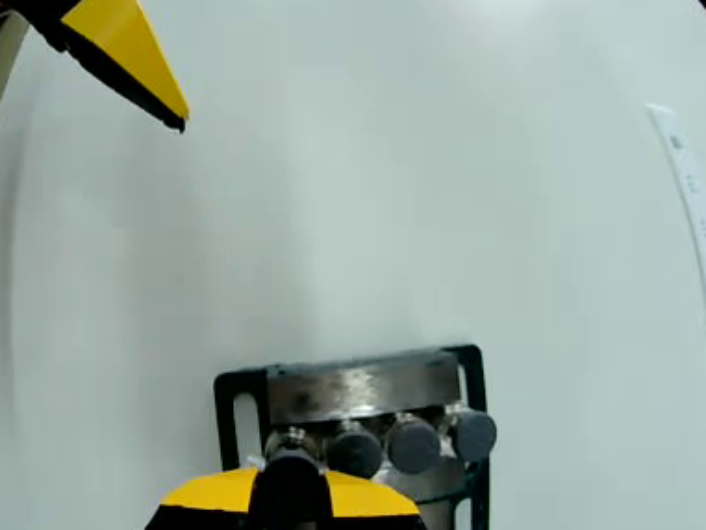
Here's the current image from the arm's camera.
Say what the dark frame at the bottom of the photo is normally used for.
Holding small capped items upright
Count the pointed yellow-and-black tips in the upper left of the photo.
There is one pointed yellow-and-black tip.
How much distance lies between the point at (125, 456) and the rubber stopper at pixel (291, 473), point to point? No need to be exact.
About 119 mm, straight-line.
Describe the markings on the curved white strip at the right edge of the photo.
It has small, faint grey markings printed along it.
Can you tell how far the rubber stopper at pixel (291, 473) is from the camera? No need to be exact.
About 110 mm.
